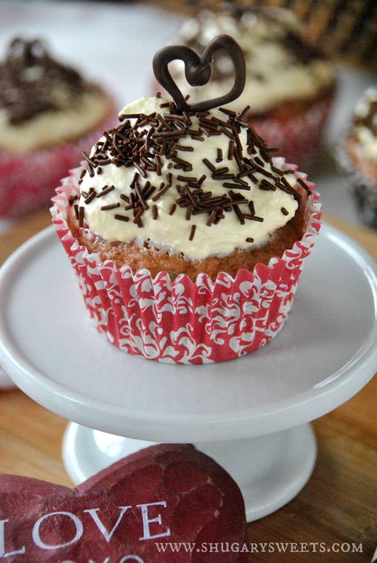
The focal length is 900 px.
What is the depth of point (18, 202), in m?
0.380
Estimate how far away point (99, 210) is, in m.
0.206
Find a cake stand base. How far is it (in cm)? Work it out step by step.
Location: (240, 458)
Edges: (62, 449), (310, 469)
Apparent size = √((310 - 62)² + (469 - 449)²) = 249 px
Physical size ≈ 6.3 cm
Distance from the camera = focal length · physical size / apparent size = 900 · 6.3 / 249 = 22.8 cm
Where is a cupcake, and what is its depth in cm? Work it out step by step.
Location: (187, 233)
Edges: (155, 57), (228, 357)
Apparent size = √((228 - 155)² + (357 - 57)²) = 309 px
Physical size ≈ 7.1 cm
Distance from the camera = focal length · physical size / apparent size = 900 · 7.1 / 309 = 20.7 cm
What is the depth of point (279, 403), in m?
0.193
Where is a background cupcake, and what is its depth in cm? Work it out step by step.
Location: (269, 75)
Edges: (205, 11), (321, 135)
Apparent size = √((321 - 205)² + (135 - 11)²) = 170 px
Physical size ≈ 7.1 cm
Distance from the camera = focal length · physical size / apparent size = 900 · 7.1 / 170 = 37.6 cm
